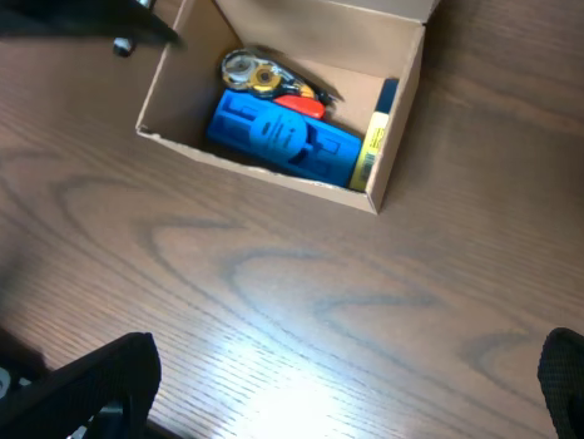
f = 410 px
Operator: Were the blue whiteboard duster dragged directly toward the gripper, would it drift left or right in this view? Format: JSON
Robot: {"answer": "right"}
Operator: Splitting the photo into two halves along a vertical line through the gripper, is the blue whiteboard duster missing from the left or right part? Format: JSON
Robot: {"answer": "right"}
